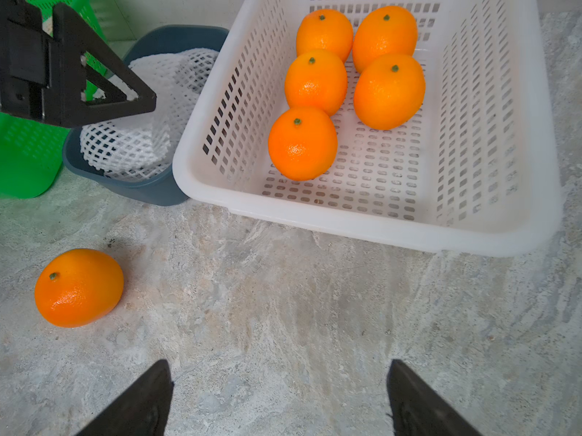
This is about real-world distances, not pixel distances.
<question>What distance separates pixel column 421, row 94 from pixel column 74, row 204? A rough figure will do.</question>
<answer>~46 cm</answer>
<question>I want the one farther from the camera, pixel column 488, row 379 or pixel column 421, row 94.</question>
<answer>Pixel column 421, row 94</answer>
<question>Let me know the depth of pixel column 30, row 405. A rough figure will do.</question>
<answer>~23 cm</answer>
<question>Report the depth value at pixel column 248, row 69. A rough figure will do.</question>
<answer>~28 cm</answer>
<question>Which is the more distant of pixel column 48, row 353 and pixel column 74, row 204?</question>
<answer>Pixel column 74, row 204</answer>
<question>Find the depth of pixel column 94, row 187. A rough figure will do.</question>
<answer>~34 cm</answer>
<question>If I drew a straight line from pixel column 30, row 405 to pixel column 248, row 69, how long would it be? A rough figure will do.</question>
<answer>~41 cm</answer>
